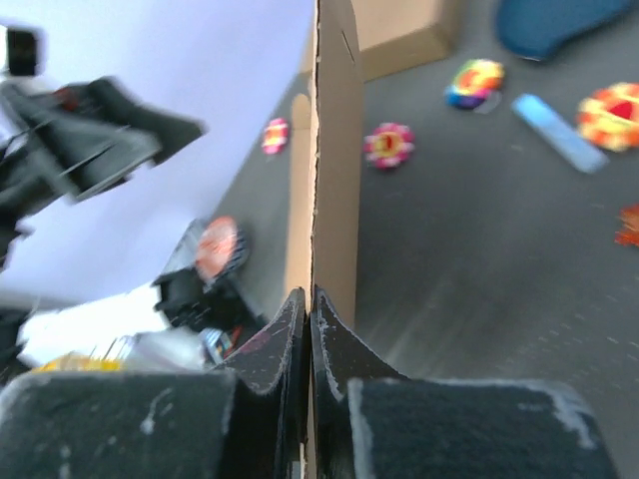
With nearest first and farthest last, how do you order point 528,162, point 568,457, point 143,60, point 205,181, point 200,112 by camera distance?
point 568,457 < point 528,162 < point 143,60 < point 200,112 < point 205,181

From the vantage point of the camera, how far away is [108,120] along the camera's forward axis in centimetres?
38.9

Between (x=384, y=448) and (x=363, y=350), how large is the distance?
6.0 centimetres

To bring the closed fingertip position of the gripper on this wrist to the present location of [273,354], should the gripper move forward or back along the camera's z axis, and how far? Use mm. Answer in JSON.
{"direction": "back", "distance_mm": 64}

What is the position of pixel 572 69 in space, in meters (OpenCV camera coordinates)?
(0.287, -0.197, 0.438)

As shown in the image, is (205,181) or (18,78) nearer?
(18,78)

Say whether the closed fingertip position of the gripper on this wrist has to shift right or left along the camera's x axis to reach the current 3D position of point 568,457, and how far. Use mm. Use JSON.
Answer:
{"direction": "right", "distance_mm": 23}

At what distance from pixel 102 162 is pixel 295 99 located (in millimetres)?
531

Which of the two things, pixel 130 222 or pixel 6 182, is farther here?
pixel 130 222

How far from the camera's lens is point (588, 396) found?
343mm

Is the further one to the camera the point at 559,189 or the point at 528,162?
the point at 528,162

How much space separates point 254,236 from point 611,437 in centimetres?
58.5

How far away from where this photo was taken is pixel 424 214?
510 mm

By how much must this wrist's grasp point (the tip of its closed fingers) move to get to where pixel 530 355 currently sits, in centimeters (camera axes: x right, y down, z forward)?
(21.2, 9.1, 23.4)

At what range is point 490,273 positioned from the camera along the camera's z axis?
0.432 meters

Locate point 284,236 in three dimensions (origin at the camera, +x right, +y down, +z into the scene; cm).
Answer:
(-6.2, -1.2, 68.6)

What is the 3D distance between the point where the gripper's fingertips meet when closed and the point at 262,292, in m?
0.543

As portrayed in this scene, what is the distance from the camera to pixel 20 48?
0.333 metres

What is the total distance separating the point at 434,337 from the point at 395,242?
0.447 ft

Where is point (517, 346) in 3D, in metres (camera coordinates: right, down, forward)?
(0.200, 0.105, 0.393)

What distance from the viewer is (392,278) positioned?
514mm

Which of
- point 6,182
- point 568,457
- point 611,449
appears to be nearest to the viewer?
point 568,457

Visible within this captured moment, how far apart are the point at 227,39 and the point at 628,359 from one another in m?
0.788

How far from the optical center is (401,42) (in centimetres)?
55.8

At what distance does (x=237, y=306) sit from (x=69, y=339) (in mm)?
250

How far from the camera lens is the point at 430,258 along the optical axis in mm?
486

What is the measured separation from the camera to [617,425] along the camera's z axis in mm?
325
